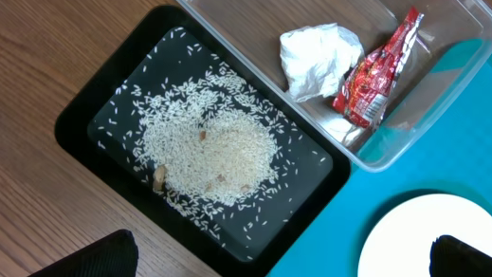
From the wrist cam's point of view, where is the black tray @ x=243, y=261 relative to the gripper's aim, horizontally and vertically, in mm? 50 mm to the left and 219 mm down
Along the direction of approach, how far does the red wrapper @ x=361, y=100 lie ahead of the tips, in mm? 252 mm
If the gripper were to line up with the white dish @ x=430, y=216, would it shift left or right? right
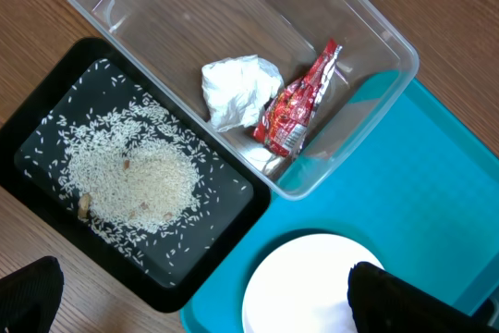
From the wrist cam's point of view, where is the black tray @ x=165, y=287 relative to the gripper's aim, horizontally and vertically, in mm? 50 mm to the left and 219 mm down
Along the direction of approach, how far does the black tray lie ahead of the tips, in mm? 193 mm
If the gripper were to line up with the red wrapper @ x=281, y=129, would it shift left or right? right
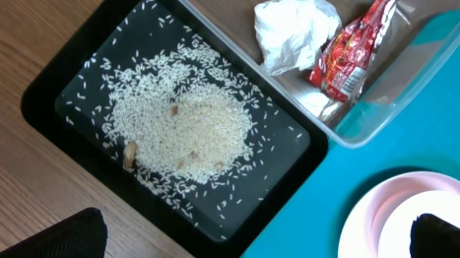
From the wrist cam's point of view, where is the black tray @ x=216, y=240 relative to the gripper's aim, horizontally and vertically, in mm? 51 mm to the left and 220 mm down
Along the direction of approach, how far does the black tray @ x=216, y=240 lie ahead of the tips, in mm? 193 mm
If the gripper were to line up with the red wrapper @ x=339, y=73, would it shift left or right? right
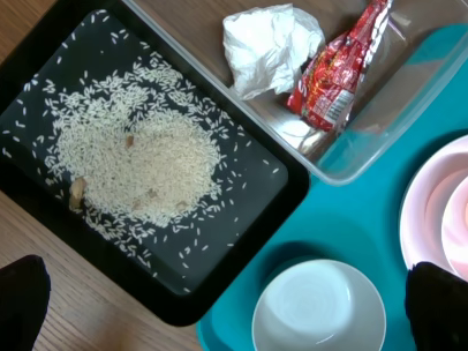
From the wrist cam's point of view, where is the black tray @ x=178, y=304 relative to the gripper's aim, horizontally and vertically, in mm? 49 mm to the left and 224 mm down
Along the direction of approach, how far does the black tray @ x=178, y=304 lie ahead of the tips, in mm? 185 mm
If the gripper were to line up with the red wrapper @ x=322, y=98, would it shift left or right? right
